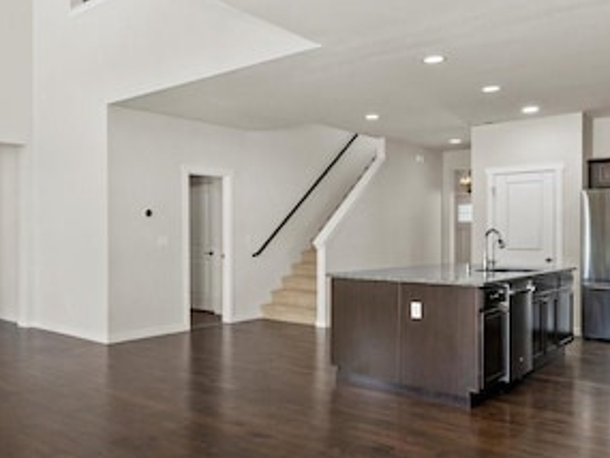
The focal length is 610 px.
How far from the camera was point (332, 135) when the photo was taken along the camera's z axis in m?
10.3

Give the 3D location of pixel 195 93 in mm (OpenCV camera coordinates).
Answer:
(-1141, -1384, 6152)

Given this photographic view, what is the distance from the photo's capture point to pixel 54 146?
7.39 meters

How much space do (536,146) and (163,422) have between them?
19.8 ft

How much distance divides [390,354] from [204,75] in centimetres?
292

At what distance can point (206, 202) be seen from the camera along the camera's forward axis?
893cm

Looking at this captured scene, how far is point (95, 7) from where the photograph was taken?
6751 millimetres

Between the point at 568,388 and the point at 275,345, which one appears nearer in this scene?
the point at 568,388

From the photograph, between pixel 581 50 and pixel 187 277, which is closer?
pixel 581 50

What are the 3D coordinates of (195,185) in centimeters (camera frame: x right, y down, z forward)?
(-167, -65, 900)

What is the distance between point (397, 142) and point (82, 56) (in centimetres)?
531

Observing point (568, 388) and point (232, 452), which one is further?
point (568, 388)

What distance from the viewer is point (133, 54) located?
6.20 meters

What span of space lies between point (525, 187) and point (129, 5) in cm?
524

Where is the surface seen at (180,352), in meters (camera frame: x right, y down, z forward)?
(-1.32, 1.28, 6.20)

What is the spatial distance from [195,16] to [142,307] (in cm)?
338

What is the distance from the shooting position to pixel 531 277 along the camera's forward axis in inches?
219

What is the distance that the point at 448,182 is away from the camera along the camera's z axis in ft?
38.4

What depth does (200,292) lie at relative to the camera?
9190 mm

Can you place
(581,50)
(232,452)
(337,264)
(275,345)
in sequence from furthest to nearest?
(337,264) > (275,345) > (581,50) > (232,452)

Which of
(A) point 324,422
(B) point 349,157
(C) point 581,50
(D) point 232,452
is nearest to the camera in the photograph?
(D) point 232,452

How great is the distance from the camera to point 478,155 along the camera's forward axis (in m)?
8.57

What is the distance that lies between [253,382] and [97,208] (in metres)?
3.00
